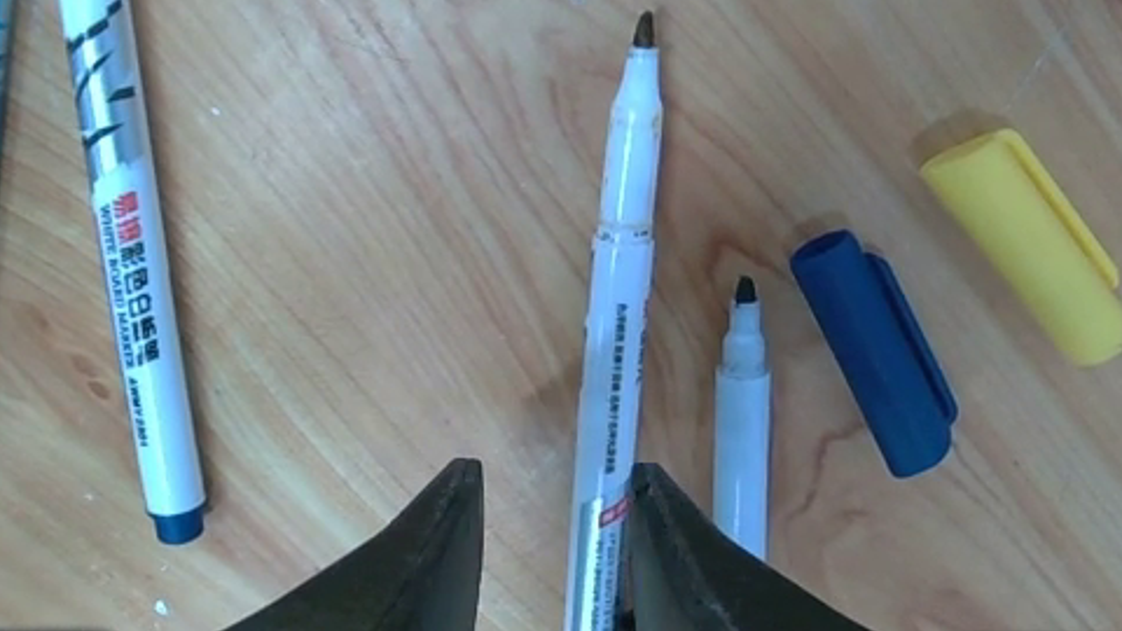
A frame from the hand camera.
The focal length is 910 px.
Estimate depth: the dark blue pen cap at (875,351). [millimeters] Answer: 144 millimeters
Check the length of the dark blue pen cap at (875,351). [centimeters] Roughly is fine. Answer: 4 centimeters
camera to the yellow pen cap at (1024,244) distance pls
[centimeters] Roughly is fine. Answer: 14 centimeters
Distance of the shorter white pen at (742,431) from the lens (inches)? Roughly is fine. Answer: 6 inches
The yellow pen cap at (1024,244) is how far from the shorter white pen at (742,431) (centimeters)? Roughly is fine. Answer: 5 centimeters
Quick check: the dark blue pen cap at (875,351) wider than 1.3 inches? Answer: no
